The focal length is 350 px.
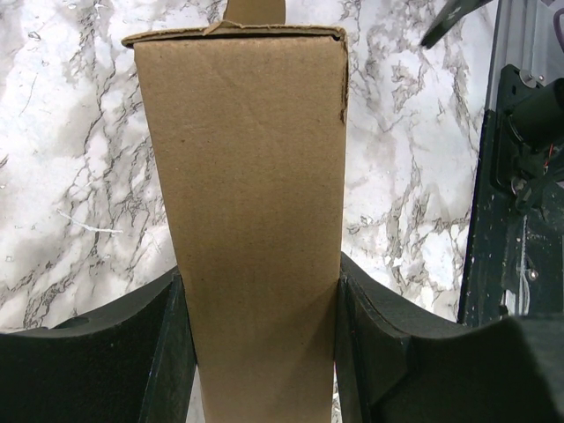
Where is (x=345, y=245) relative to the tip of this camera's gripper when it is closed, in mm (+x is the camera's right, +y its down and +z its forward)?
(59, 7, 147)

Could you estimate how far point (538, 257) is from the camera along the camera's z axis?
0.372m

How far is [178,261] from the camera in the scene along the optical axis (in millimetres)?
102

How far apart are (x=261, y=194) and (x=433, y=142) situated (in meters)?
0.334

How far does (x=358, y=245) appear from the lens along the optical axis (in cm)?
30.1

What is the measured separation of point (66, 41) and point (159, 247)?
0.584 ft

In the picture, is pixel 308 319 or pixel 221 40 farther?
pixel 308 319

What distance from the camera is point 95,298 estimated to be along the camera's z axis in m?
0.221

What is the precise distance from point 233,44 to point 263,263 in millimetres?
59

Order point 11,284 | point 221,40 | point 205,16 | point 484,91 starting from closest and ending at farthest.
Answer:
point 221,40
point 11,284
point 205,16
point 484,91

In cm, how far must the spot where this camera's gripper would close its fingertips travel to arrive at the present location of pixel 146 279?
12.5

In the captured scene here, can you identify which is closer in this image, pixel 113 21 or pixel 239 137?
pixel 239 137

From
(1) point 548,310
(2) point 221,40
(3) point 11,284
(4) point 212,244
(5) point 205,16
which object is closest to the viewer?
(2) point 221,40

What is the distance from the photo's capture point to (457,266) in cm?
33.3

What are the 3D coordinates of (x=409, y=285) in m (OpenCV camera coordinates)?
(0.111, 0.062, 0.307)

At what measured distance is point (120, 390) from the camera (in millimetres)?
67

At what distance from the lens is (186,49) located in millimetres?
78

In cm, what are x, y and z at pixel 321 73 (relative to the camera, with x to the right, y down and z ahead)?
(0.8, -3.4, 8.1)

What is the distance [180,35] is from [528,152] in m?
0.451

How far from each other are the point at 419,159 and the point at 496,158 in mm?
108

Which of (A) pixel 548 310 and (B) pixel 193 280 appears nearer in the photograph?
(B) pixel 193 280

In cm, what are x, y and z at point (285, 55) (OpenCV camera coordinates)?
(0.0, -3.7, 7.9)

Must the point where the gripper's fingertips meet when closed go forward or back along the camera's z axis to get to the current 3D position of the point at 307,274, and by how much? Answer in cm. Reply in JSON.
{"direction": "back", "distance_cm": 4.3}

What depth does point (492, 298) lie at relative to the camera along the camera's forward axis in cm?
33.7

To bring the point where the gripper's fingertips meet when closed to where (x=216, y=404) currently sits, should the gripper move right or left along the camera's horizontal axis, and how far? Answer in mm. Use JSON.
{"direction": "left", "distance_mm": 18}

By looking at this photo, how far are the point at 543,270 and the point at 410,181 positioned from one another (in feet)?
0.596

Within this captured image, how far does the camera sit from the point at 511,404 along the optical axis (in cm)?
3.6
